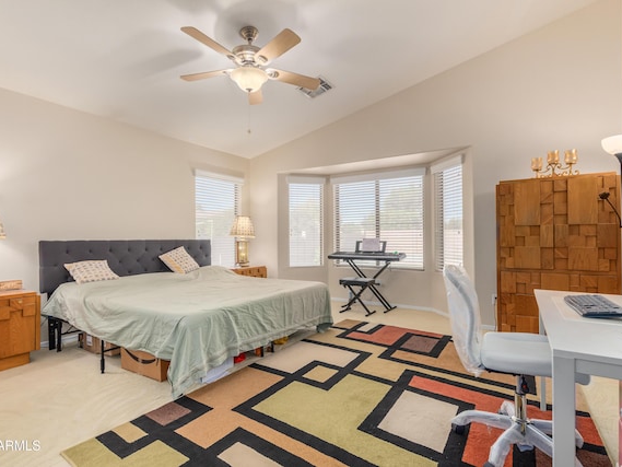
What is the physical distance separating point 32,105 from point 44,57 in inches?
31.0

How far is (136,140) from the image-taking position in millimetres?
4144

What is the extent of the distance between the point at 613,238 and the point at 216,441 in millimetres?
3531

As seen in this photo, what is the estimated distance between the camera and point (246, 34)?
8.99 feet

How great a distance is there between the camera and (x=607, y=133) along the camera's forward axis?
3.24m

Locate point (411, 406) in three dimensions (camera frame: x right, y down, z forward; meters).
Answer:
(0.67, 1.15, 2.17)

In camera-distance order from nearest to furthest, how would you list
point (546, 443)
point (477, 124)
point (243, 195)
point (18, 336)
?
point (546, 443)
point (18, 336)
point (477, 124)
point (243, 195)

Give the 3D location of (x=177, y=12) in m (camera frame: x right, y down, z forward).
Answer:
(-1.01, -1.67, 2.47)

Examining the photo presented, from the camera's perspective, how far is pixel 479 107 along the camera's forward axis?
3.86 metres

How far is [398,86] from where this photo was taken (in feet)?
14.1

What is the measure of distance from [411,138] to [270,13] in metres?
2.47

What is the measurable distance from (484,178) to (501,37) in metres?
1.52

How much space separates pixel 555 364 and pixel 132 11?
3.22 m

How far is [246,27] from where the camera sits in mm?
2692

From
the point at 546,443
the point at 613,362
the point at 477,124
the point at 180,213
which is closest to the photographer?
the point at 613,362

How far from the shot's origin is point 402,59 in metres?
3.62

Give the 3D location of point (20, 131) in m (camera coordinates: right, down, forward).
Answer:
(-2.87, -1.00, 3.22)

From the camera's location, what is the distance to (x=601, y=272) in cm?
291

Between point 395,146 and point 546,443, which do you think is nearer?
point 546,443

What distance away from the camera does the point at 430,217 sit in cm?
492

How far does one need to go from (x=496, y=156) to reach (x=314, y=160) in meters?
2.57

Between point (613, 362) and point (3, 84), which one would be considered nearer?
point (613, 362)

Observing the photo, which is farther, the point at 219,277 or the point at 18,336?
the point at 219,277
